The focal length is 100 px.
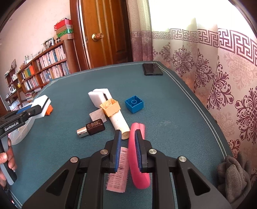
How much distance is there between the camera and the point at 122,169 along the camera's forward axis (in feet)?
0.378

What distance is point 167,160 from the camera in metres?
0.066

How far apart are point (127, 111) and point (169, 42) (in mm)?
527

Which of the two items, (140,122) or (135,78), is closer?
(140,122)

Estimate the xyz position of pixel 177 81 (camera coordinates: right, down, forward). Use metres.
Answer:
(0.189, -0.094, 0.323)

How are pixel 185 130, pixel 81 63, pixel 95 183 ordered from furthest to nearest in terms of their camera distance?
1. pixel 81 63
2. pixel 185 130
3. pixel 95 183

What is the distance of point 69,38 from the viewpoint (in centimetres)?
88.9

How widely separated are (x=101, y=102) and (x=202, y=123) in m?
0.236

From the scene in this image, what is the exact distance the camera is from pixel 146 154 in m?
0.074

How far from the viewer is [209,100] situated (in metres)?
0.193

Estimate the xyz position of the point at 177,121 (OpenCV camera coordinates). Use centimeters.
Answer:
(10.9, 3.2, 18.9)

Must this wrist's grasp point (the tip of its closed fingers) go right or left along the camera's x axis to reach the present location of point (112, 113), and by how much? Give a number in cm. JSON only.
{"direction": "left", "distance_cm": 3.0}

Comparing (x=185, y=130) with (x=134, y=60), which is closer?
(x=185, y=130)

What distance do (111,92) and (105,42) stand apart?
63.2cm

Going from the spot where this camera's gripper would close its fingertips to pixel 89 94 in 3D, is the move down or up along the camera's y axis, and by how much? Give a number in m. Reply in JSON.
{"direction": "up", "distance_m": 0.069}

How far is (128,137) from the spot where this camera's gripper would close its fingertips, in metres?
0.047

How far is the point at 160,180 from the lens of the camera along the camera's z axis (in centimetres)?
4.6

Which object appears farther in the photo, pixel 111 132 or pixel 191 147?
pixel 111 132

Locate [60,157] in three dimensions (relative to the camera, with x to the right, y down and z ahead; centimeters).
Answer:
(-13.6, 10.3, 14.7)

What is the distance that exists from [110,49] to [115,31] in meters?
0.204

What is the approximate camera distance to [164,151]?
146mm

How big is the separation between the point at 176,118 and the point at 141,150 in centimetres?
15.5

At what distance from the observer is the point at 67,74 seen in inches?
46.68

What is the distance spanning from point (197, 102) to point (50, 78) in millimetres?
1799

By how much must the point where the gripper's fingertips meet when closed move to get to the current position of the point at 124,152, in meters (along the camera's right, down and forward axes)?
(-0.004, 0.031, 0.006)

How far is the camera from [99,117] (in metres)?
0.201

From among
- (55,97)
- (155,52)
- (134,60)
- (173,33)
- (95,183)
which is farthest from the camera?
(134,60)
